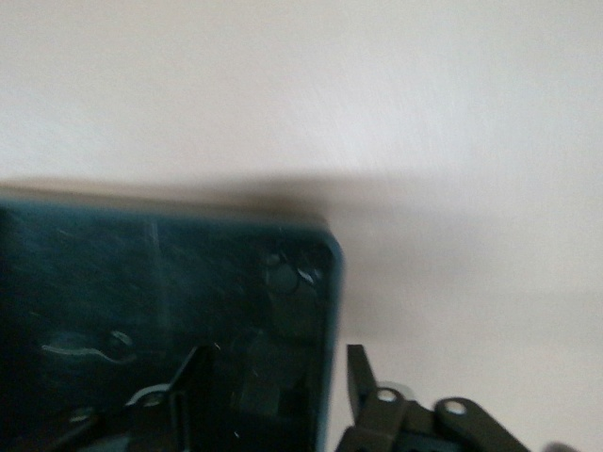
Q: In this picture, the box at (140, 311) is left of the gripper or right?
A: left
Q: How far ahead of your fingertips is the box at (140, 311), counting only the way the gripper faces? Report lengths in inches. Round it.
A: 3
